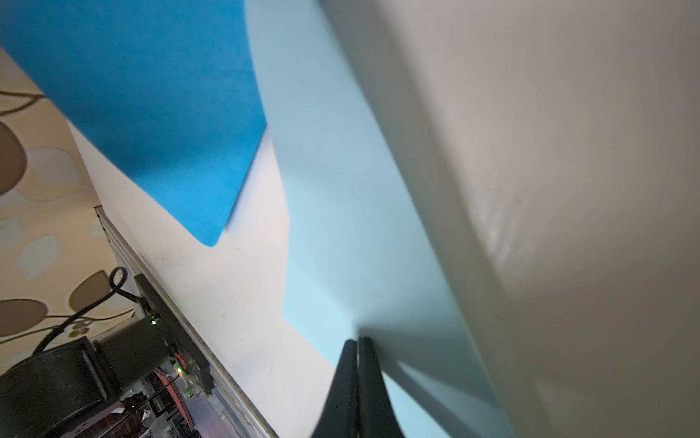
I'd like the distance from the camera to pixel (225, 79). 0.077 m
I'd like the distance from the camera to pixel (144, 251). 0.325 m
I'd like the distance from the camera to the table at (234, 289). 0.165 m
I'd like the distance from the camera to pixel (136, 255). 0.378 m
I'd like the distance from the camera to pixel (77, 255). 0.505 m
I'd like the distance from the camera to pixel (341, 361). 0.081 m
